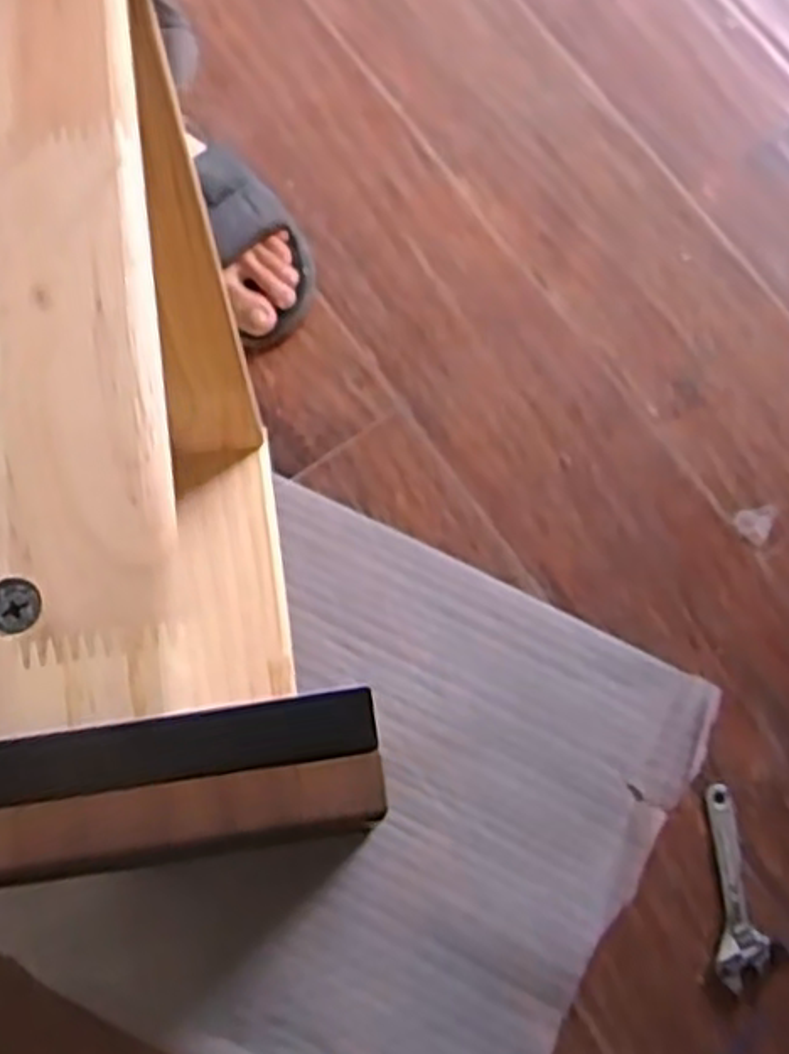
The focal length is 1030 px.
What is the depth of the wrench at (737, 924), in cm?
76.9
